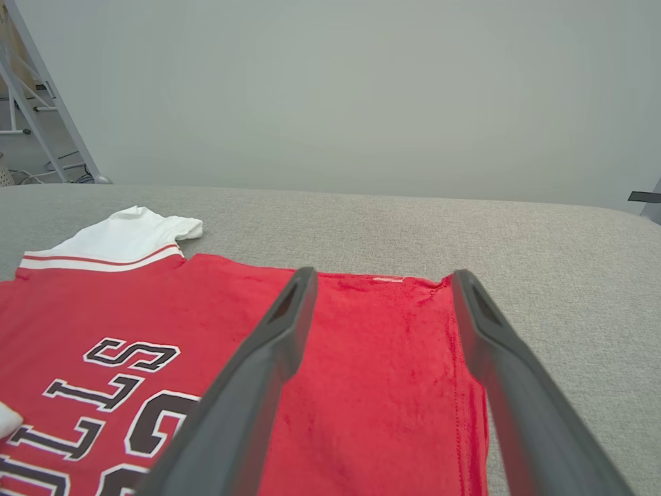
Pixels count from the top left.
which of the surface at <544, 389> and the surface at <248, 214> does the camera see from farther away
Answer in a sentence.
Of the surface at <544, 389> and the surface at <248, 214>, the one with the larger depth is the surface at <248, 214>.
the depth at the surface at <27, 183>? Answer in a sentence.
The surface at <27, 183> is at a depth of 61.2 inches.
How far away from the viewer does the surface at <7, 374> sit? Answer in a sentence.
Relative to the camera, the surface at <7, 374> sits at a depth of 10.5 inches.
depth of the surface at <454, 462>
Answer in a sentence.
The distance between the camera and the surface at <454, 462> comes out to 7.4 inches.
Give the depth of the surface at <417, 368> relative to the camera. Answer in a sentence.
In camera coordinates, the surface at <417, 368> has a depth of 9.3 inches.
